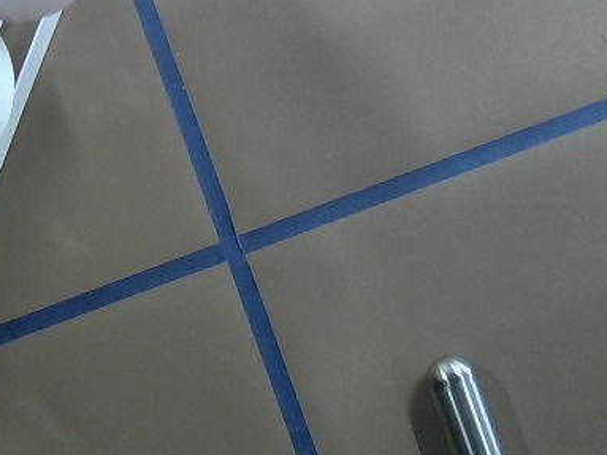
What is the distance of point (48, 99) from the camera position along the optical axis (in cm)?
37.2

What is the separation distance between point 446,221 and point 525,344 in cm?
7.0

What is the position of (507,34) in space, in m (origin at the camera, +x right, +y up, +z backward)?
(0.101, 0.095, -0.367)

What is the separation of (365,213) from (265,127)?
65 millimetres

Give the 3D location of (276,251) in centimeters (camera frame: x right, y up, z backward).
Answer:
(-1.3, -1.2, -36.3)

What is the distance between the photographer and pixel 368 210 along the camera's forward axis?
36.4 centimetres

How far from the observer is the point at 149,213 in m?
0.367

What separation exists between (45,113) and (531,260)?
0.252m

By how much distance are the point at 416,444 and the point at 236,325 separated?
104 millimetres

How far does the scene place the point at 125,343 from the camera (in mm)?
362

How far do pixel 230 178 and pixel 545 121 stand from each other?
0.157 metres

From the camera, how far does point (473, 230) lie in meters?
0.361

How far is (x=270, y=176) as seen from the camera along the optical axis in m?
0.366

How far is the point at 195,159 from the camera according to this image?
1.207ft

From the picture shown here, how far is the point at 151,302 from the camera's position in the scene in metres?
0.363

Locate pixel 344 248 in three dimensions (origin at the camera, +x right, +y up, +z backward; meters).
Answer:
(0.020, -0.010, -0.362)

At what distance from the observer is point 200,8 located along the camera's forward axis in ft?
1.222

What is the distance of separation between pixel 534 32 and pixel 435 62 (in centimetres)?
5.1
